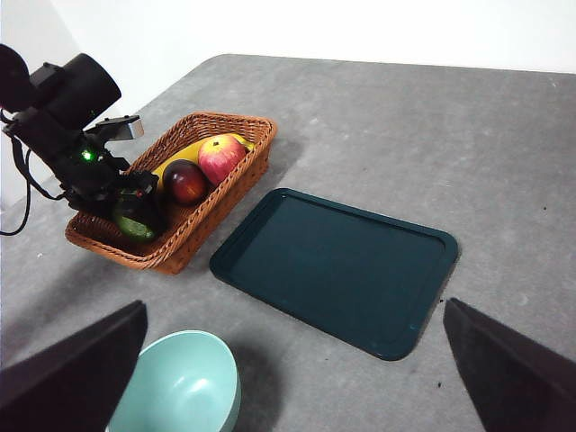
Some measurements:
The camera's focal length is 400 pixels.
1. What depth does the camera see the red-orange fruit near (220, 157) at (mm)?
approximately 570mm
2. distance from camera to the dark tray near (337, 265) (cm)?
approximately 47.2cm
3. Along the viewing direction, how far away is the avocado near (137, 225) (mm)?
approximately 540mm
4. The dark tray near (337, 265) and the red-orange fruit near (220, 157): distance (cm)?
approximately 22.9cm
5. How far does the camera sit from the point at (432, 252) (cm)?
approximately 45.2cm
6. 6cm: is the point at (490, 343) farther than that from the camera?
yes
